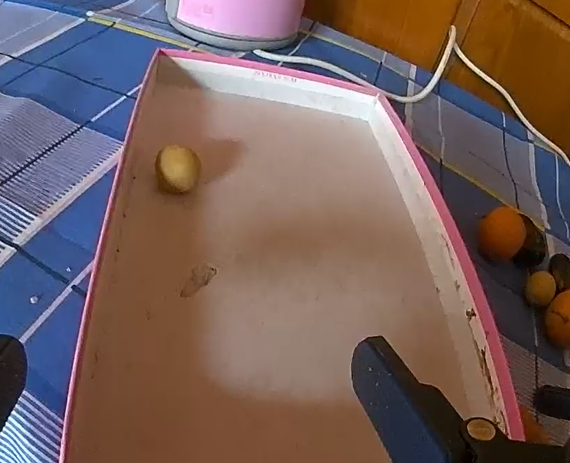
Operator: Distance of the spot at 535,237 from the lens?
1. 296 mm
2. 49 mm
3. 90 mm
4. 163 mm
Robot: 1
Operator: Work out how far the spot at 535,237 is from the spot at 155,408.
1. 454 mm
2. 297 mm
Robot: 2
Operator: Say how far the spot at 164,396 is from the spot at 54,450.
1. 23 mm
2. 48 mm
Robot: 2
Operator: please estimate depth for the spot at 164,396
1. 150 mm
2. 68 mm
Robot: 1
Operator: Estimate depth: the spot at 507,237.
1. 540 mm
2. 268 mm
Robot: 2
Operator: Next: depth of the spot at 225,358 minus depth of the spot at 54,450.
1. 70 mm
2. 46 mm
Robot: 2
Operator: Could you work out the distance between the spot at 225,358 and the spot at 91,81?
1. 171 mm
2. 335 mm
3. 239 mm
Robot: 3
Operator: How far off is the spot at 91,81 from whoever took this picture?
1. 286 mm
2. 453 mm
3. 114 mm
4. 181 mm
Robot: 1
